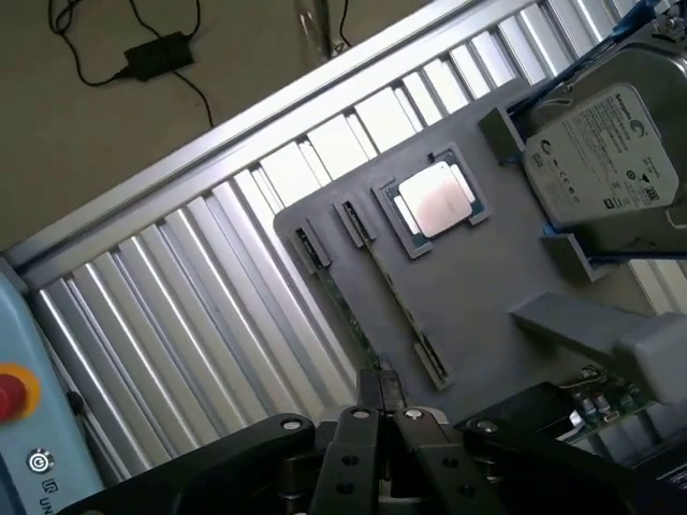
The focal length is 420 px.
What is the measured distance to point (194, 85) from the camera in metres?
1.16

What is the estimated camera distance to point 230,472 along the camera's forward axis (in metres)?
0.09

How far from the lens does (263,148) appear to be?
30.8 centimetres

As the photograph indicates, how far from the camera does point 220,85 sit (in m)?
1.15

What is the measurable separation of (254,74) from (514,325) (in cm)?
107.8

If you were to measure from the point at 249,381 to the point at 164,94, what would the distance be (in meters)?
1.10

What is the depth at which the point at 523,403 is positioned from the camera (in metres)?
0.26

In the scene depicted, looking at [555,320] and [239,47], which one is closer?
[555,320]

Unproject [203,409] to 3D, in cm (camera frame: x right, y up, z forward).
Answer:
(-10.4, -11.0, 31.4)

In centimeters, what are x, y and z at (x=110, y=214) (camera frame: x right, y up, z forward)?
(-17.2, 3.6, 31.1)

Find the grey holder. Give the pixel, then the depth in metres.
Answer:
(472,290), 0.301 metres

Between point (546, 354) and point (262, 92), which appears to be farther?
point (262, 92)

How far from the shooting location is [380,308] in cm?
30.3

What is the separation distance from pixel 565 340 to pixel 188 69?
1.22 meters

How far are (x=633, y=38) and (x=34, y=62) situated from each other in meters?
1.49

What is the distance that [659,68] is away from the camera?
161 millimetres

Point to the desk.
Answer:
(183, 322)

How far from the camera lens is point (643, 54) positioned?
0.16 meters

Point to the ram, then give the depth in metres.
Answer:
[341, 306], 0.286 metres

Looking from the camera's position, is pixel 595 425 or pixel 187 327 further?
pixel 187 327
